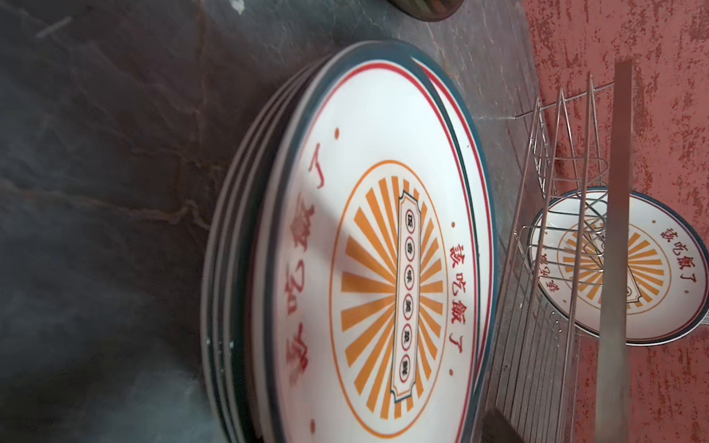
Input: Check if the point at (143,268) is closer to camera than the sunburst plate at (369,301).
A) Yes B) No
Output: A)
Input: Need depth of the point at (46,0) from the camera.
A) 94mm B) 44mm C) 422mm D) 199mm
Output: A)
Input: What depth would a depth sensor at the camera report for the point at (161,73)?
A) 112mm B) 182mm
Output: A)
